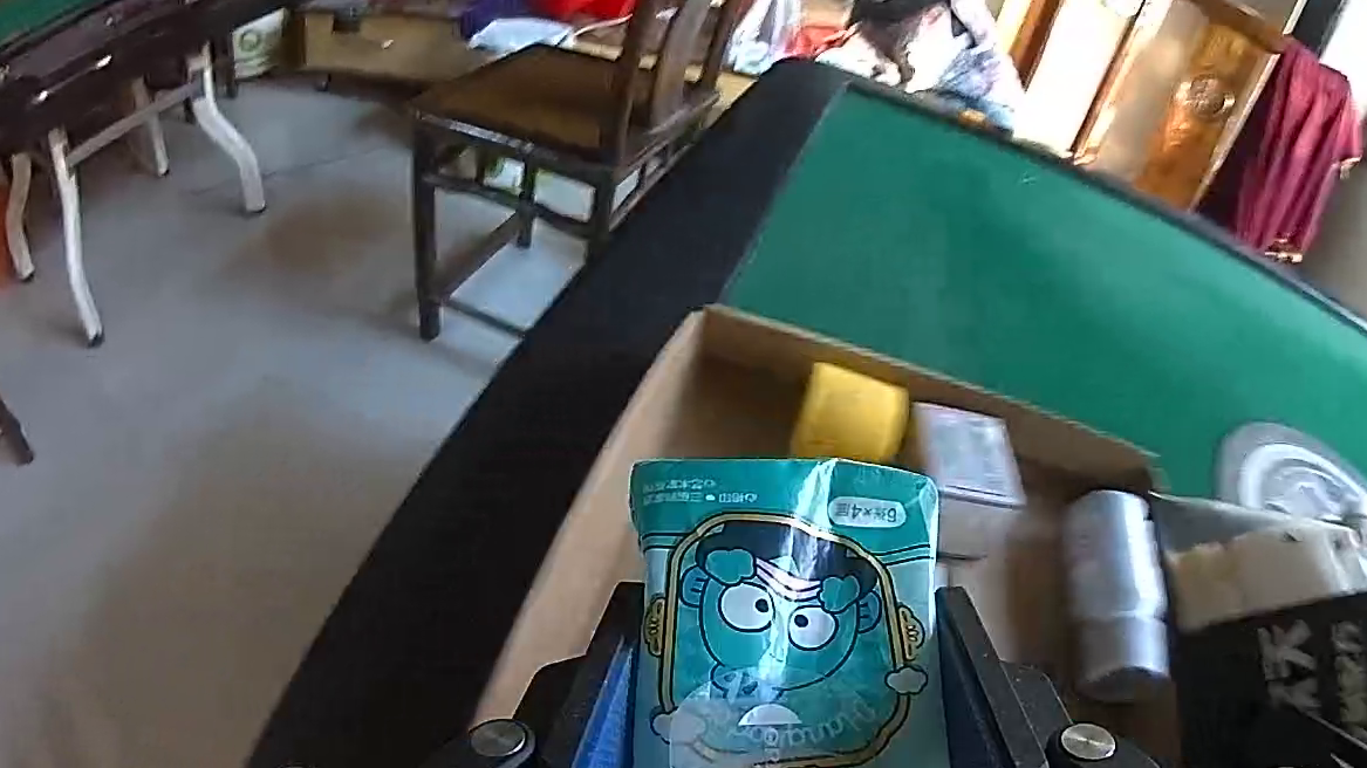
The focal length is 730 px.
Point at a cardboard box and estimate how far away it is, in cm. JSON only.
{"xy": [751, 356], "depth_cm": 28.4}
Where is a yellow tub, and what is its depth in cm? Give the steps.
Position in the image: (851, 409)
Opposite edges: (799, 408), (906, 427)
Span in the image = √((906 − 799)² + (427 − 408)²) = 109 px
Real span ≈ 4.0 cm
Distance = focal length × real span ÷ span in the image = 730 × 4.0 ÷ 109 = 26.8 cm
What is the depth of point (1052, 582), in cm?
27.0
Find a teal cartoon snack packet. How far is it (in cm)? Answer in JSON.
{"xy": [786, 701], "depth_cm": 9.8}
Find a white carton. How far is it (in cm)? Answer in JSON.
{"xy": [968, 456], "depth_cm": 25.5}
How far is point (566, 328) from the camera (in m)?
0.301
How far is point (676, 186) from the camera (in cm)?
40.6
